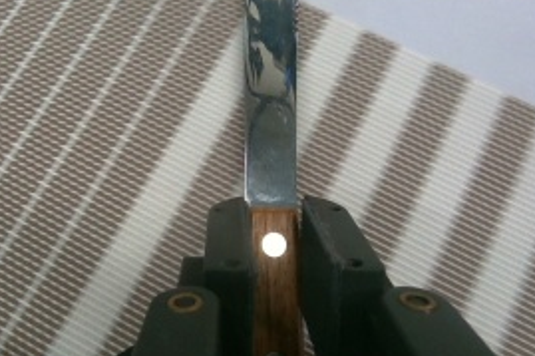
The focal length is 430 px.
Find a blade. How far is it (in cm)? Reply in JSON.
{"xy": [259, 38], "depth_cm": 10.1}
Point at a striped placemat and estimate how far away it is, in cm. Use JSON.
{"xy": [28, 116], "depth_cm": 12.2}
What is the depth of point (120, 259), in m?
0.113
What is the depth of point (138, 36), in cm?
12.8
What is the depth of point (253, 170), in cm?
9.5
